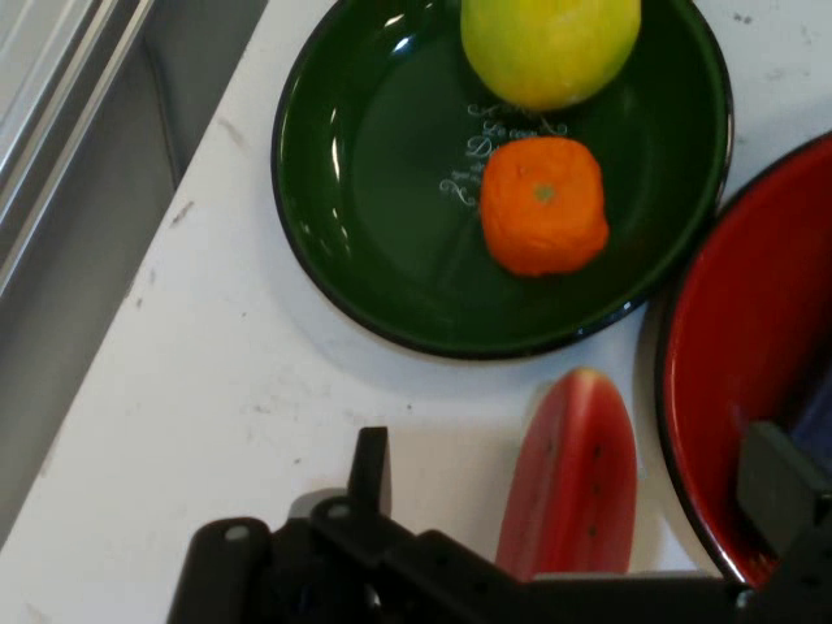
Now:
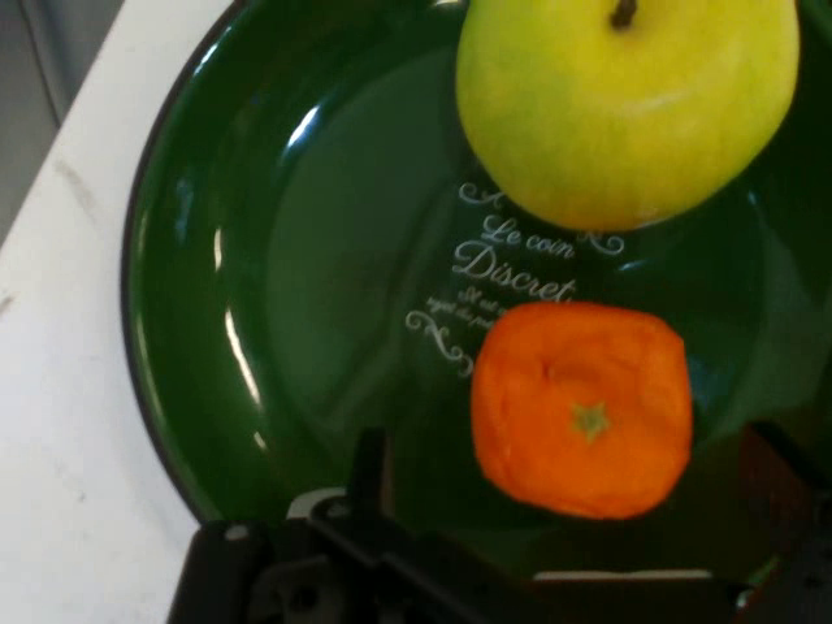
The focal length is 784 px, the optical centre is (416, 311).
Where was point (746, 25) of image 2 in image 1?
out of view
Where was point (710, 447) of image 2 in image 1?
[624, 234]
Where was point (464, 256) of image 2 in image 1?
[473, 145]
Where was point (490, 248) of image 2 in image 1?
[488, 139]
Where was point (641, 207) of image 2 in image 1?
[563, 79]
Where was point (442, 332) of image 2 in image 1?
[462, 190]
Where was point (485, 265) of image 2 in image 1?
[486, 149]
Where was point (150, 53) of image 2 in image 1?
[275, 51]
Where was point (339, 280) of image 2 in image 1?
[398, 167]
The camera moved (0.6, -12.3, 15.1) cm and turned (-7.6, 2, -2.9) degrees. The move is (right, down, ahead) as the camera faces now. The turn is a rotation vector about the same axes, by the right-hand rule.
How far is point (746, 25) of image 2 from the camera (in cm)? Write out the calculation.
Match in image 1: out of view, so can't triangulate
Depth by eye ~ 17.8 cm
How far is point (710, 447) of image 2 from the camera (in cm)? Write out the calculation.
Match in image 1: (624, 234)
Lens distortion: small
Corrected for the turn = (624, 234) rotated by (7.6, -2, 2.9) degrees = (605, 138)
Parallax in y = 138 - 447 = -309 px
Pixels from centre = 138 - 311 = -173 px
Depth = (focal length * move down - pixels from centre * move ahead) / parallax = (784 * (-12.3) - (-173) * 15.1) / (-309) = (-9643.2 - (-2612.3)) / (-309) = -7030.9 / (-309) = 22.8 cm
